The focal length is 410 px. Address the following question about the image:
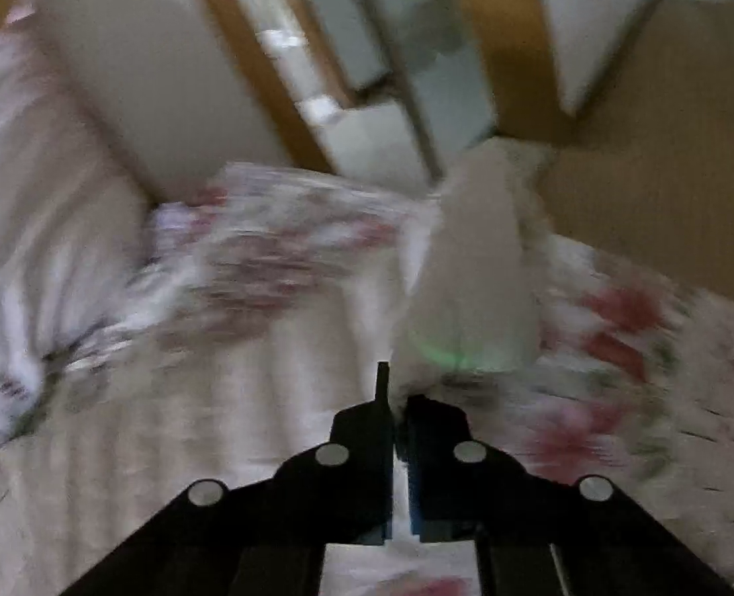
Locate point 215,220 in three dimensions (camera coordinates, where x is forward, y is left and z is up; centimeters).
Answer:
(37.4, 14.9, 7.4)

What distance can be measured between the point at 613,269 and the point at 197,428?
24.3cm

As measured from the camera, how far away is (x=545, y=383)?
15.0 centimetres

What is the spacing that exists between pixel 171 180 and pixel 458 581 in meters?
0.49

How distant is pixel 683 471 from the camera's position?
10.2cm

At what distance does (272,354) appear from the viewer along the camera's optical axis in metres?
0.23

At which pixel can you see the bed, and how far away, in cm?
(695, 373), 12.1 cm

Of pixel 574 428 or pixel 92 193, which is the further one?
pixel 92 193

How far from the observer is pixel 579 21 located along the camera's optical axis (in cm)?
99.5

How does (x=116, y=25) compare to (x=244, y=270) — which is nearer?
(x=244, y=270)

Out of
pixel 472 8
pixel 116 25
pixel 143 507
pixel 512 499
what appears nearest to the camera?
pixel 512 499

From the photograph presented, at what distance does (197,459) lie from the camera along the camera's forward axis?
206 millimetres

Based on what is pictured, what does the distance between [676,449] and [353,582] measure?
0.13 m

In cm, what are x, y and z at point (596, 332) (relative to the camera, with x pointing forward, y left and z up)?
(15.3, -9.7, -1.6)

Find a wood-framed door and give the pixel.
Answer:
(332, 9)

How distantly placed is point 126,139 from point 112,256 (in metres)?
0.16

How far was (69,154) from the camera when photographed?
31.0 cm

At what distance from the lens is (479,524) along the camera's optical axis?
2.48 inches

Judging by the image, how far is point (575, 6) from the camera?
0.96 meters
